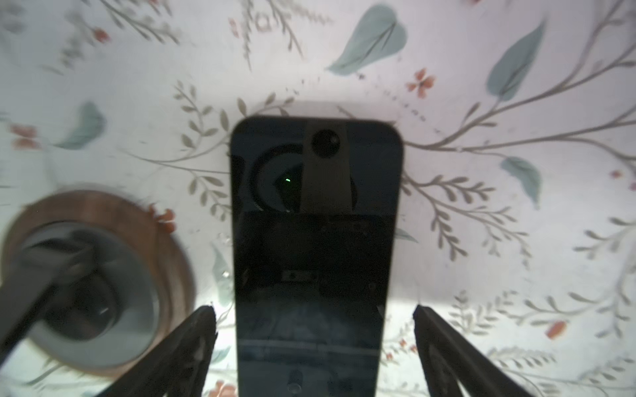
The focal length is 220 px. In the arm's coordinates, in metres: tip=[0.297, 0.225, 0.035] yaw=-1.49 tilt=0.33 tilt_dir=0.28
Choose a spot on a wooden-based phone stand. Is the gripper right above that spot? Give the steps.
Wooden-based phone stand: pixel (93, 275)
Where the gripper would land: (315, 303)
Offset right in the image ≈ -0.098 m
Offset up in the image ≈ 0.015 m
Image right, in the arm's axes = (cos(yaw), sin(yaw)) = (cos(-1.49), sin(-1.49)) = (0.081, -0.997)
Image up, in the arm's axes = (-sin(yaw), cos(yaw)) = (0.997, 0.081)
Move = offset right × image right + offset up × image up = -0.098 × (0.081, -0.997) + 0.015 × (0.997, 0.081) = (0.007, 0.099) m
Target = tip + move = (0.297, 0.225) + (0.007, 0.099) = (0.304, 0.324) m
Distance to move = √(0.007² + 0.099²) = 0.099 m
Lined up (within 0.02 m)? 0.099 ≥ 0.02, so no
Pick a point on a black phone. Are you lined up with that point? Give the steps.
Black phone: pixel (316, 241)
Where the gripper would land: (315, 303)
Offset right in the image ≈ 0.001 m
Offset up in the image ≈ 0.029 m
Image right, in the arm's axes = (cos(yaw), sin(yaw)) = (cos(-1.49), sin(-1.49)) = (0.081, -0.997)
Image up, in the arm's axes = (-sin(yaw), cos(yaw)) = (0.997, 0.081)
Move = offset right × image right + offset up × image up = 0.001 × (0.081, -0.997) + 0.029 × (0.997, 0.081) = (0.029, 0.001) m
Target = tip + move = (0.297, 0.225) + (0.029, 0.001) = (0.326, 0.226) m
Distance to move = √(0.029² + 0.001²) = 0.029 m
Lined up (within 0.02 m)? 0.029 ≥ 0.02, so no
